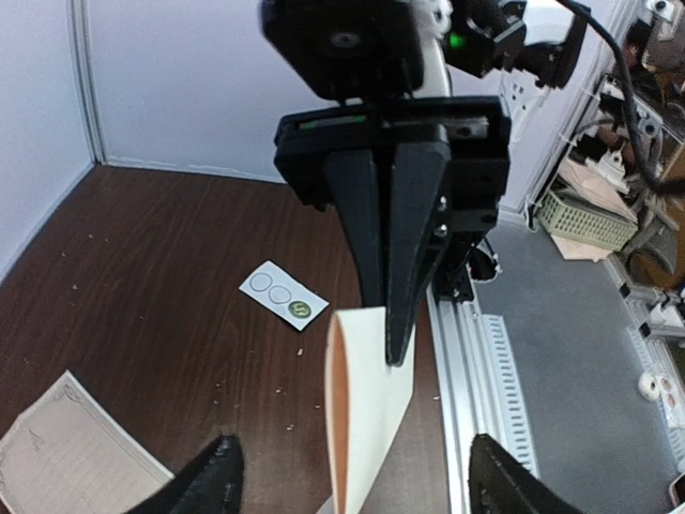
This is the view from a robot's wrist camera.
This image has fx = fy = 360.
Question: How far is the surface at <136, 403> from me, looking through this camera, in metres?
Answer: The z-distance from the camera to the surface at <136, 403> is 0.350 metres.

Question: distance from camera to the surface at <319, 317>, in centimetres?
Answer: The surface at <319, 317> sits 48.9 centimetres from the camera.

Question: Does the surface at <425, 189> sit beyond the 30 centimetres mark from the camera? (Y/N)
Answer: N

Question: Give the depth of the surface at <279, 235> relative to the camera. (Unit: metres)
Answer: The surface at <279, 235> has a depth from the camera of 0.585 metres.

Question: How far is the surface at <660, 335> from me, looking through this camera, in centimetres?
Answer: Seen from the camera, the surface at <660, 335> lies at a depth of 56.9 centimetres.

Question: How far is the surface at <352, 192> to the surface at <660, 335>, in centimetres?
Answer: Going straight from the surface at <352, 192> to the surface at <660, 335> covers 81.4 centimetres.

